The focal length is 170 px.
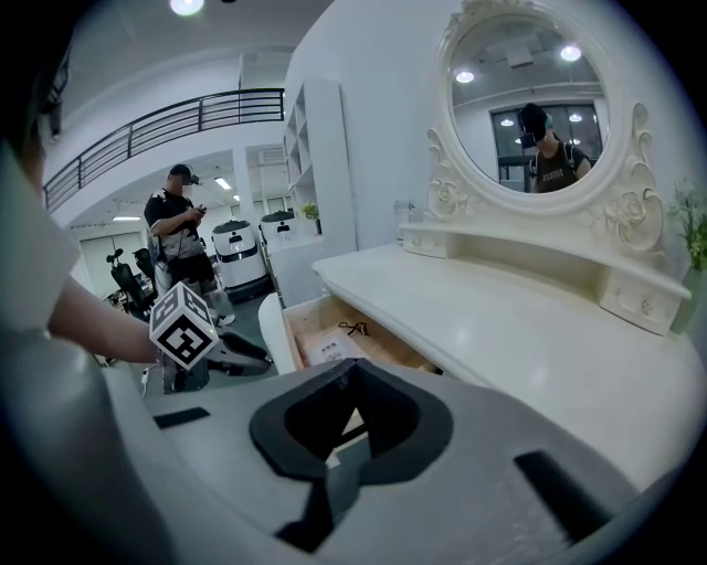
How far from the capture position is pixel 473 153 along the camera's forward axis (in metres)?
0.36

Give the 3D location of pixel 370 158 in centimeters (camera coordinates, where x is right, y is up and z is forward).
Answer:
(8.5, 64.2, 79.0)

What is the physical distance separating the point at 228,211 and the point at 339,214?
476.2 cm

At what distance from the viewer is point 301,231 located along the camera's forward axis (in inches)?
66.07

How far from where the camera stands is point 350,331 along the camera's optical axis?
418 millimetres

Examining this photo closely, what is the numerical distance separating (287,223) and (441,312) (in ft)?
7.61

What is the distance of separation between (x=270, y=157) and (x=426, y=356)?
4.20 m

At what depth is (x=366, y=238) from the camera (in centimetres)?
107.1

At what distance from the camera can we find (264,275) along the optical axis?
2227 millimetres

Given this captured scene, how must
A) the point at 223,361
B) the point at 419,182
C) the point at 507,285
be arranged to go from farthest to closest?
the point at 419,182, the point at 507,285, the point at 223,361

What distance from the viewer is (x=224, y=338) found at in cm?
23.4

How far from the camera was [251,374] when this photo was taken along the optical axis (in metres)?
0.22

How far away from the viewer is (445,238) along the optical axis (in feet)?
1.37

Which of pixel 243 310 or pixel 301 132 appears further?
pixel 243 310

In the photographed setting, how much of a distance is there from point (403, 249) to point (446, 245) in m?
0.18

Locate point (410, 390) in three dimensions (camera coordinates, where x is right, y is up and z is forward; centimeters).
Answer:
(2.6, -5.3, 6.6)

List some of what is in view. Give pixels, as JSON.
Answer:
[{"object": "oval mirror", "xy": [531, 95]}]

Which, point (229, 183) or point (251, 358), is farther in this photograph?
point (229, 183)
